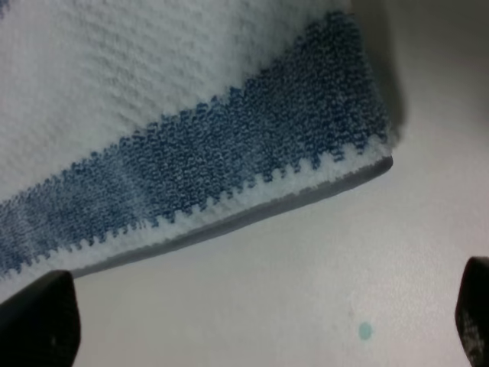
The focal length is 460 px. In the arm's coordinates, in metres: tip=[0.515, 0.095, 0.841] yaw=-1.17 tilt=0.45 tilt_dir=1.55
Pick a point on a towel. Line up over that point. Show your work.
Towel: pixel (192, 130)
Spot straight below the gripper: (340, 208)
Gap right in the image ≈ -0.067 m
Gap up in the image ≈ 0.035 m
Image right, in the arm's axes = (cos(yaw), sin(yaw)) = (cos(-1.17), sin(-1.17)) = (0.390, -0.921)
Image up, in the arm's axes = (-sin(yaw), cos(yaw)) = (0.921, 0.390)
Move = gap right × image right + gap up × image up = -0.067 × (0.390, -0.921) + 0.035 × (0.921, 0.390) = (0.006, 0.075) m
Goal = tip + move = (0.515, 0.095) + (0.006, 0.075) = (0.521, 0.170) m
Length of the move = √(0.006² + 0.075²) = 0.075 m
Lined up before moving (within 0.02 m)? 0.075 ≥ 0.02, so no
